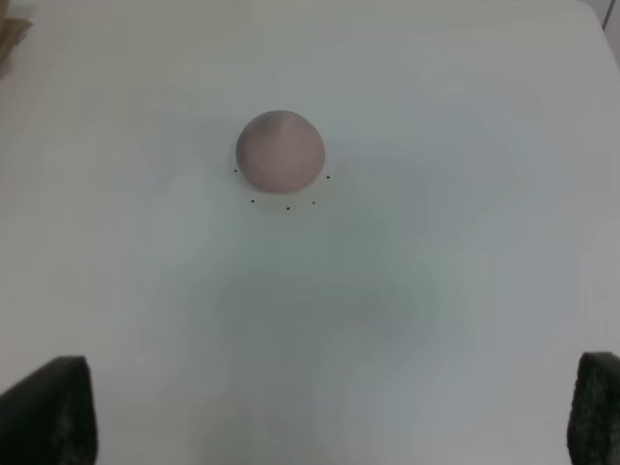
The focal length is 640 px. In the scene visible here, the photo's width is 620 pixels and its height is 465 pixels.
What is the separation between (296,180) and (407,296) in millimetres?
121

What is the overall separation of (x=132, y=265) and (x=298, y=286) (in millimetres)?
120

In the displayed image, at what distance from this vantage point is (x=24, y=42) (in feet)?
2.065

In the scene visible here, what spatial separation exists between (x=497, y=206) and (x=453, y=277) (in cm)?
8.5

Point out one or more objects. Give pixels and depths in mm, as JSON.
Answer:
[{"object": "peach", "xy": [281, 150], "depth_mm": 467}]

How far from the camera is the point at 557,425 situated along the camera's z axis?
1.287 feet

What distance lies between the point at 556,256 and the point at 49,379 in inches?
17.13

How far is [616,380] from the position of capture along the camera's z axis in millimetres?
114

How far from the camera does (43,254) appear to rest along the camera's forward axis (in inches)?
18.26

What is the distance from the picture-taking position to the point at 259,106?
0.581 meters

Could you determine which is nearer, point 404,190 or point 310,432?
point 310,432

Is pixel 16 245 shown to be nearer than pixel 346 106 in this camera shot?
Yes

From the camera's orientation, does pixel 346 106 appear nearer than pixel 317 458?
No

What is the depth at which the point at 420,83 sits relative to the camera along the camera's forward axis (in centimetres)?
61.2

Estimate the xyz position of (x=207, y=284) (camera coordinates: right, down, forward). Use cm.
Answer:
(-7.3, 3.7, 45.2)

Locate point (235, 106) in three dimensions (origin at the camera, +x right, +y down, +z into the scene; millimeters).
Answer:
(-67, -115, 580)

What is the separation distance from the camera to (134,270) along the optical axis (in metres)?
0.458

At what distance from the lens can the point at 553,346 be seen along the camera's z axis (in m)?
0.428
